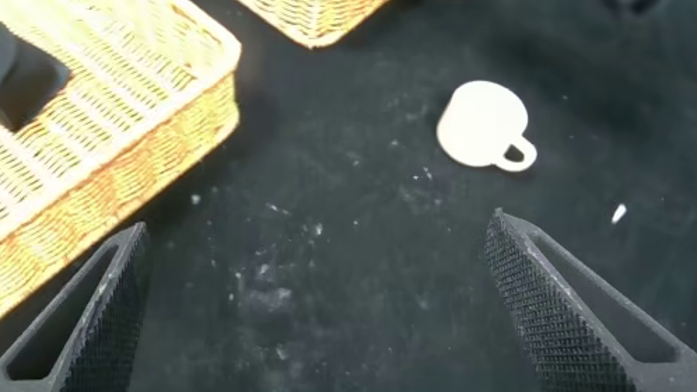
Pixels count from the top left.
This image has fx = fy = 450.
**Question:** Judging by the image, how wide do you think the white cup at x=482, y=125 is?
**Answer:** 60mm.

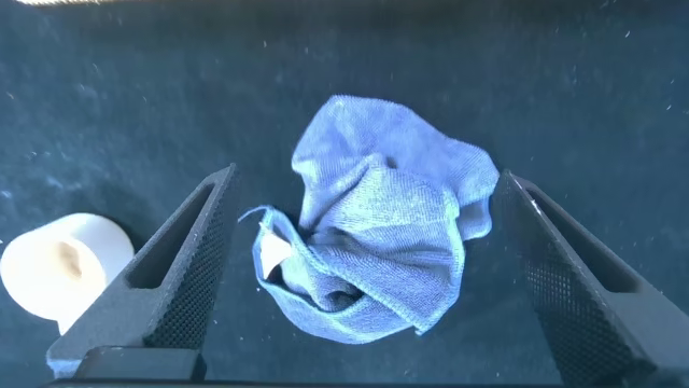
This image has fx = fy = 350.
**Question:** Judging by the image, how wide do you think the grey-blue cloth at x=401, y=182 is?
**Answer:** 95mm.

